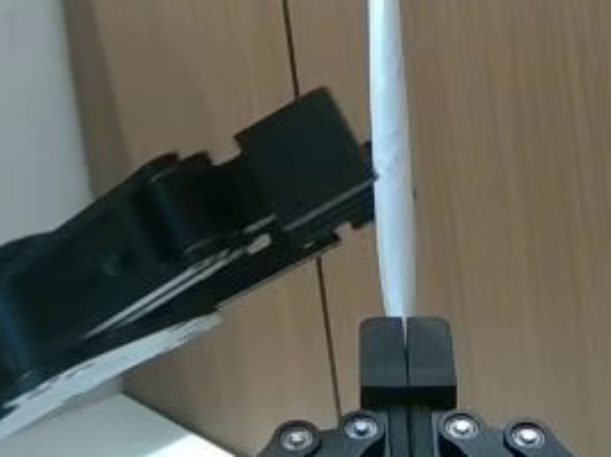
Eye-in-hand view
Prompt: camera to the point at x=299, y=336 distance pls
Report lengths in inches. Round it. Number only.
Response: 26

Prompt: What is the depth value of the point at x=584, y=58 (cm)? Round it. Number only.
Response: 41

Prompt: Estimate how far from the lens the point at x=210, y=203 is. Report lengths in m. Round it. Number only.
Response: 0.17

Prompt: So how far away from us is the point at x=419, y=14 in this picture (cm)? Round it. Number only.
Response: 49

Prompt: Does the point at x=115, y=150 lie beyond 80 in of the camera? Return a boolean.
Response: false

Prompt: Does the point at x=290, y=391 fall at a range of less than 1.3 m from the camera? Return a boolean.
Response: true

